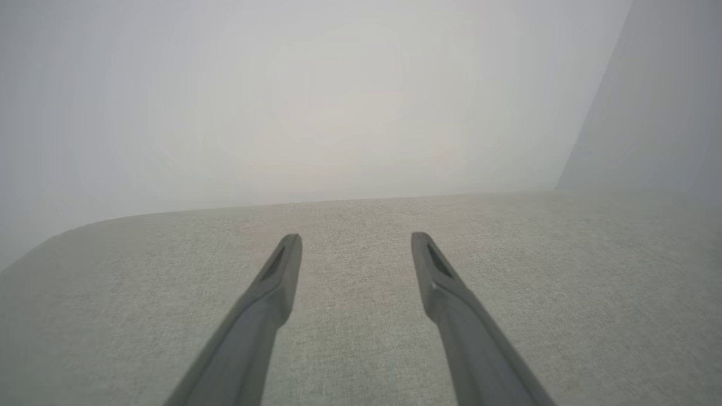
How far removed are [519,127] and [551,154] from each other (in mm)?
131

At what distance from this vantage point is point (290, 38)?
0.457m

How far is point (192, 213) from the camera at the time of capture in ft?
1.208

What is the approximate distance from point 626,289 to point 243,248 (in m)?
0.377

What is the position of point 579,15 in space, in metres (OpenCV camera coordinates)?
(0.433, -0.348, 0.517)

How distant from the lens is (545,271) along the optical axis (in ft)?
0.858

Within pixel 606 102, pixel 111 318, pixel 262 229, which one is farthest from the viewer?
pixel 606 102

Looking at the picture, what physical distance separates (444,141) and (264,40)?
0.394 meters

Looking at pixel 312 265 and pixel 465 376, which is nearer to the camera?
pixel 465 376

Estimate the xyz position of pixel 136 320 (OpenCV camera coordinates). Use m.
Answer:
(-0.181, 0.104, 0.219)

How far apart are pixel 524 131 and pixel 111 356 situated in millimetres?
750

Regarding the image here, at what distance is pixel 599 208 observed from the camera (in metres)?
0.378

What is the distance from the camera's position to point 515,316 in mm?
219

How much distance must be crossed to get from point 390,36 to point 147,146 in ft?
1.573

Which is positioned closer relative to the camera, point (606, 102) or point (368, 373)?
point (368, 373)

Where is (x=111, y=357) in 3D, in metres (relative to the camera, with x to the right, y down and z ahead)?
(-0.180, 0.120, 0.191)

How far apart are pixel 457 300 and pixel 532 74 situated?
2.135 ft

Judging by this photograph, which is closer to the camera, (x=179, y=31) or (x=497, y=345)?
(x=497, y=345)

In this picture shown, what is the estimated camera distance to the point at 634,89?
61.4 centimetres

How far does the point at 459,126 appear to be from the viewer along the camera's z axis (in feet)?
1.923

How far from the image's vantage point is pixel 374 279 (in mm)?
252

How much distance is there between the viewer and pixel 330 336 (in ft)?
0.671

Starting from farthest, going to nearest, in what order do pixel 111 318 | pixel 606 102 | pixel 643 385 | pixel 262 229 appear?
pixel 606 102 → pixel 262 229 → pixel 111 318 → pixel 643 385
